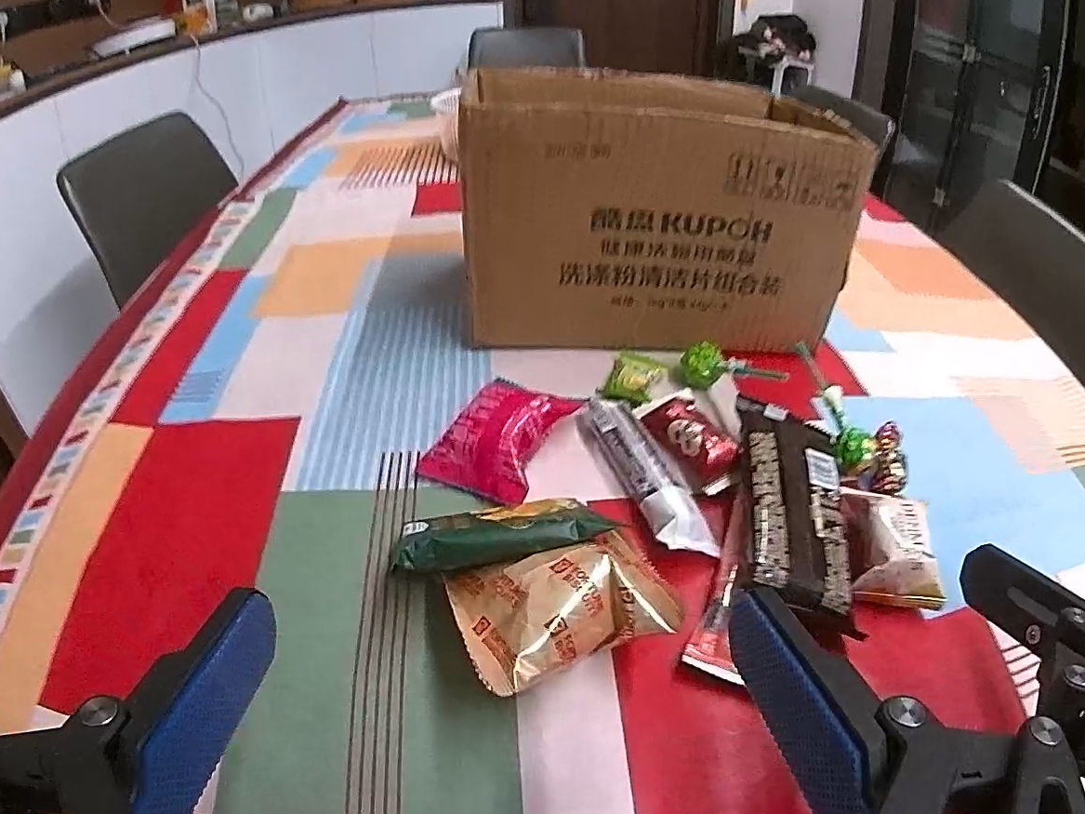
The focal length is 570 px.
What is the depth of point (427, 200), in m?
0.555
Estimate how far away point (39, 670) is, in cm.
18.0
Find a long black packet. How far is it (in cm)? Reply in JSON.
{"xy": [796, 516], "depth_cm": 21.5}
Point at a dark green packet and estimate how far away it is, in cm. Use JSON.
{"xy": [497, 535], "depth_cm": 20.5}
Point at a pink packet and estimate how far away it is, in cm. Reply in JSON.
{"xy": [497, 442], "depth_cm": 25.7}
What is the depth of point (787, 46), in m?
1.680
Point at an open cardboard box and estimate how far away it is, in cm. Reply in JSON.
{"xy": [656, 219], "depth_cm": 28.1}
